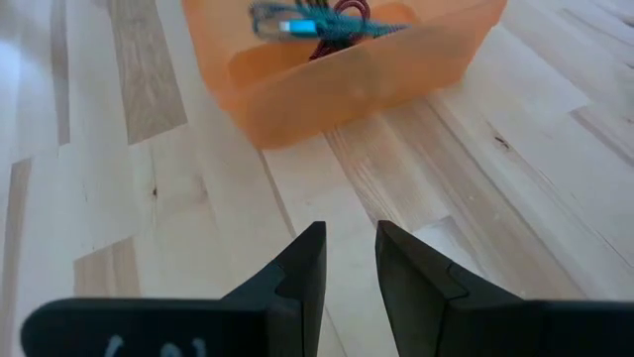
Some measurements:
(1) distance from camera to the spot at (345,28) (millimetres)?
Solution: I'd say 220 mm.
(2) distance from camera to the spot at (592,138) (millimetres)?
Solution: I'd say 203 mm.
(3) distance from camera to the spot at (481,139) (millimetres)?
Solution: I'd say 212 mm.
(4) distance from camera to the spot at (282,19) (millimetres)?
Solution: I'd say 222 mm.
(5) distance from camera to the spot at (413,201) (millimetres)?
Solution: I'd say 197 mm.
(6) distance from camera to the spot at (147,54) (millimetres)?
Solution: I'd say 293 mm.
